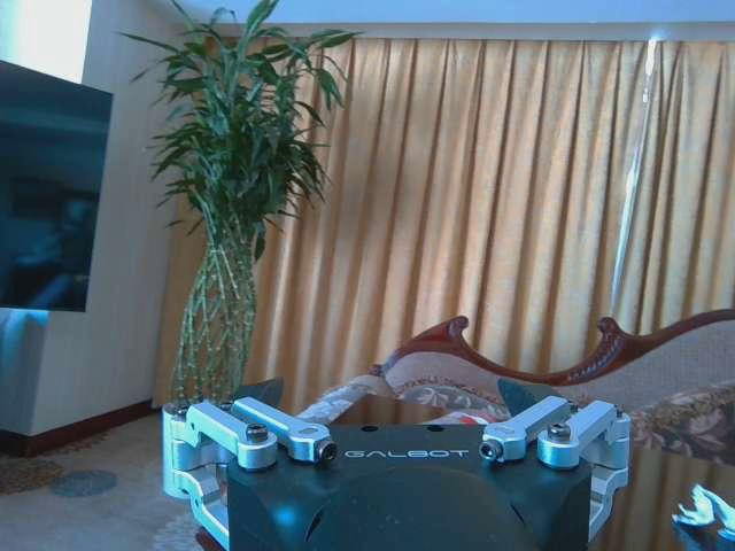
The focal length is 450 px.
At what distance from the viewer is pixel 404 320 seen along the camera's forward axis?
244.2cm

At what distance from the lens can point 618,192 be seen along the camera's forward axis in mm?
2191

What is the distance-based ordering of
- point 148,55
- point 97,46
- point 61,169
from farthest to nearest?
point 148,55 → point 97,46 → point 61,169

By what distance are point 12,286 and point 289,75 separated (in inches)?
55.90

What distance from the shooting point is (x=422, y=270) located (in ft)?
8.010

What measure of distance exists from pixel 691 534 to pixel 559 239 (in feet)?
6.651

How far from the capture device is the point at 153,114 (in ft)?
8.047

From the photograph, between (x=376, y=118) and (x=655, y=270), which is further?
(x=376, y=118)

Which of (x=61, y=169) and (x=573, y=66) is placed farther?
(x=573, y=66)

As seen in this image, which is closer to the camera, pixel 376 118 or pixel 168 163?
pixel 168 163

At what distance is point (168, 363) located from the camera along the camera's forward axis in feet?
8.733

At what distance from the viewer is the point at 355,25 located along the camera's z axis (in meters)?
2.343

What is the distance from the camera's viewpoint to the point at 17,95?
5.585 ft

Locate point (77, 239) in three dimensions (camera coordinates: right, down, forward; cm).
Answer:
(-121.3, -17.7, 185.9)

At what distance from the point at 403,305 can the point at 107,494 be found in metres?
1.570

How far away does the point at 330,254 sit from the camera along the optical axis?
252.2 centimetres

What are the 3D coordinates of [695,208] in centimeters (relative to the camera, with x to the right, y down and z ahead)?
(156.3, -35.3, 214.2)

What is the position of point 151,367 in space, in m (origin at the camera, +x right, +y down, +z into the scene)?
(-1.314, 0.519, 2.698)

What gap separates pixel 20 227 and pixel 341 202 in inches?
57.14

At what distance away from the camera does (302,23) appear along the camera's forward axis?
237.1cm

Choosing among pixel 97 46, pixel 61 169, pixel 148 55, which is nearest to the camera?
pixel 61 169

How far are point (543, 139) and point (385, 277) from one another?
1085mm

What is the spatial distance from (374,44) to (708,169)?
181.2 centimetres
